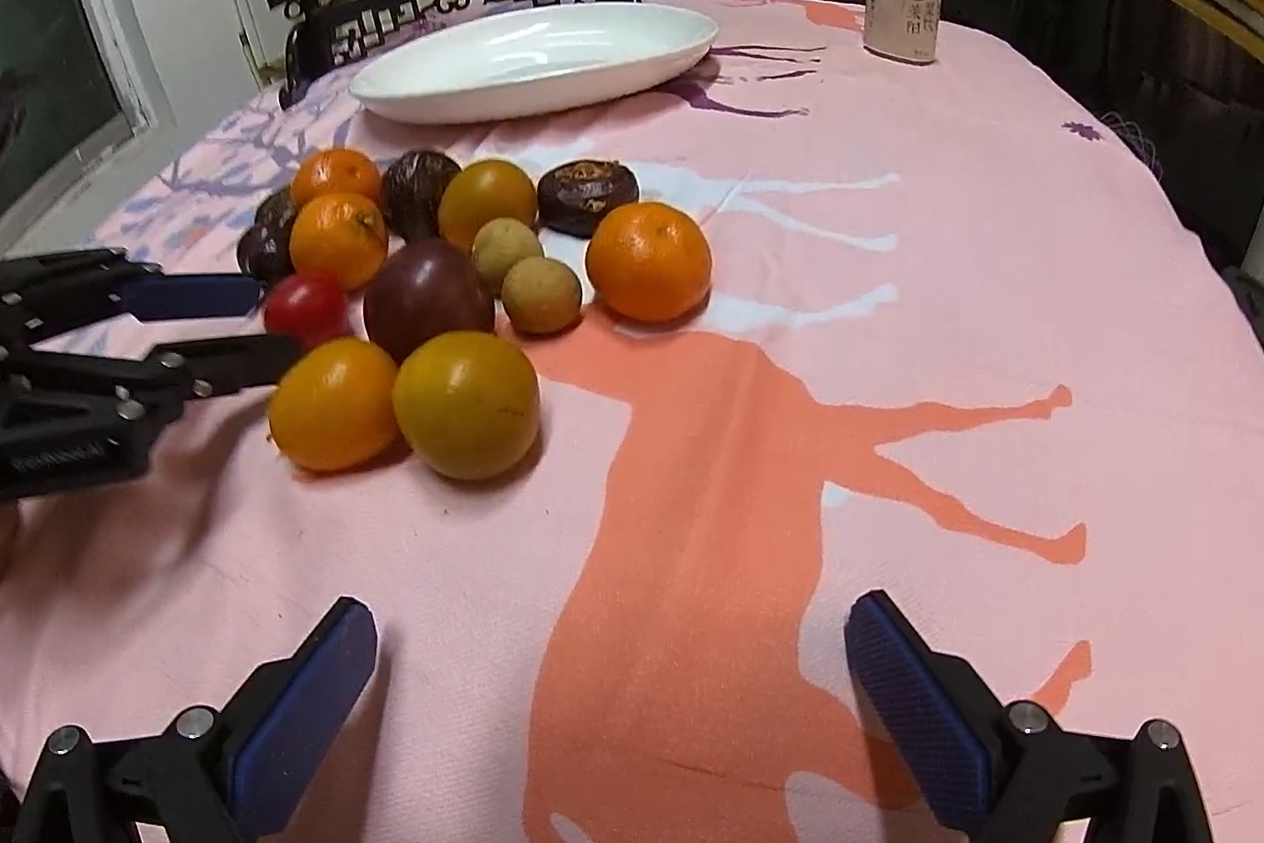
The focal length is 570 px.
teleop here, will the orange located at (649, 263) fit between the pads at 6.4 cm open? yes
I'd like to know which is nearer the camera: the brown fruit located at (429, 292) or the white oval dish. Of the brown fruit located at (429, 292) and the white oval dish, nearest the camera position is the brown fruit.
